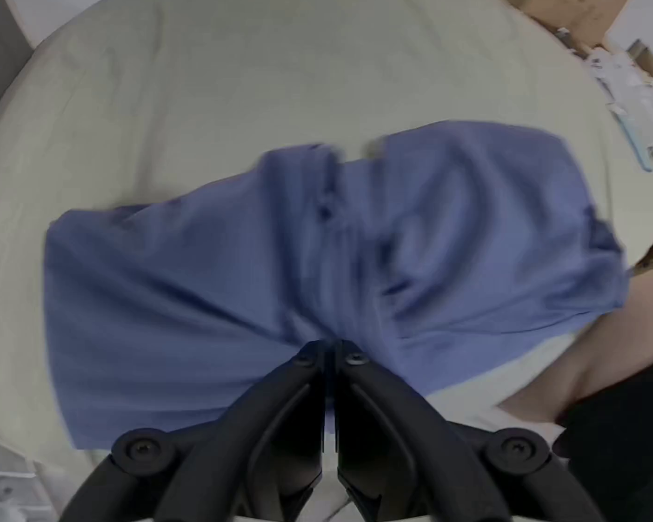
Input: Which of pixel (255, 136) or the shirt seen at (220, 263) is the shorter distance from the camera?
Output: The shirt seen at (220, 263).
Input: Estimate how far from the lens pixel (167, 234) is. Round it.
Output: 15cm.
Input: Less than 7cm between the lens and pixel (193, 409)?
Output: No.
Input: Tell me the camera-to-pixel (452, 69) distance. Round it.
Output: 22cm.
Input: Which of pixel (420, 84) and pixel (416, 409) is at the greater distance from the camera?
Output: Pixel (420, 84).
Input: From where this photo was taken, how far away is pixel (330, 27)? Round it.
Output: 23cm.
